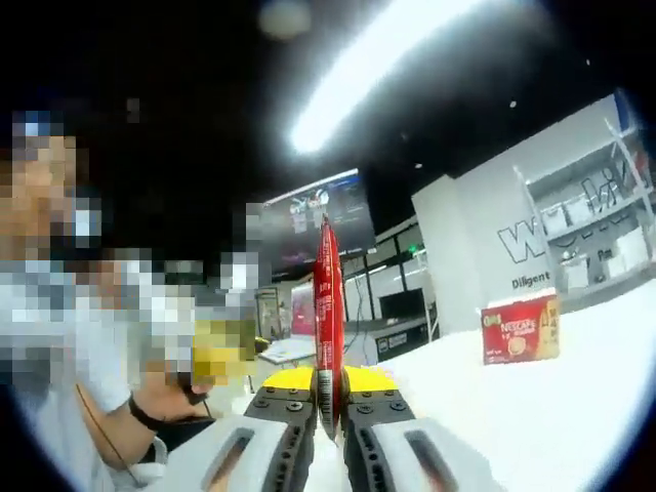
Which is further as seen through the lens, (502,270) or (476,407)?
(502,270)

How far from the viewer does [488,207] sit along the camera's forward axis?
2180mm

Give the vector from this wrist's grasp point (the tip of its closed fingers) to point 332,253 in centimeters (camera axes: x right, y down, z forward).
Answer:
(-1.0, -6.3, 0.1)

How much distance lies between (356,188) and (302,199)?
9.12 inches

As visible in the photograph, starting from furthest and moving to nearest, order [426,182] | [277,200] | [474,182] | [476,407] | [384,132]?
1. [426,182]
2. [474,182]
3. [384,132]
4. [277,200]
5. [476,407]

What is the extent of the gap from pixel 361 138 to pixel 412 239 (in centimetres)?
236.2

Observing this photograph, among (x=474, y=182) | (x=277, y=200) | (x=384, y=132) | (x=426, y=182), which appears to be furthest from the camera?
(x=426, y=182)

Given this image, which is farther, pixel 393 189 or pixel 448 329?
pixel 393 189

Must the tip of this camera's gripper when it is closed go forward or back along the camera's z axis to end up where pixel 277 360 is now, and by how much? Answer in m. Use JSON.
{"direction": "forward", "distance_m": 0.432}

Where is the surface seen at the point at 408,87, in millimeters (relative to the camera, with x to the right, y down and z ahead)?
(728, -1654, 1393)

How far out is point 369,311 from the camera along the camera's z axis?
4.69 metres

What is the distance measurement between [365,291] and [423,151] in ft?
10.84

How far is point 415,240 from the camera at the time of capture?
3.83 metres

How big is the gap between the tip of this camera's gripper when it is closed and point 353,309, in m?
4.94

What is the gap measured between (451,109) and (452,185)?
1169 mm

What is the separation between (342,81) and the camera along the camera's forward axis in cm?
124.7

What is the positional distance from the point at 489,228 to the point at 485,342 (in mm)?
2454

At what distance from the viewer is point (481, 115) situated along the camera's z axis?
149.5cm

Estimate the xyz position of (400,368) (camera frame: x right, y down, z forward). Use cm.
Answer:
(25.1, 36.5, 68.2)

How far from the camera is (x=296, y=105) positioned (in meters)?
1.56

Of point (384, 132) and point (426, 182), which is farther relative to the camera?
point (426, 182)

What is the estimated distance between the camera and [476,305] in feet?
7.08

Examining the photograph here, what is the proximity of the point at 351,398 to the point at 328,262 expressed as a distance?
75mm

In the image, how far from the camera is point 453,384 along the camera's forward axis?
41.5 cm

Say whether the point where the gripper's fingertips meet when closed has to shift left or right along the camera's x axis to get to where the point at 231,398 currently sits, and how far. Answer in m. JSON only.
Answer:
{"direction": "left", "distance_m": 0.307}

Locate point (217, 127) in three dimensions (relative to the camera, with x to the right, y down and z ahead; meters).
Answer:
(-1.128, -1.399, 1.639)

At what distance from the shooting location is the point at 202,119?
58.51 inches
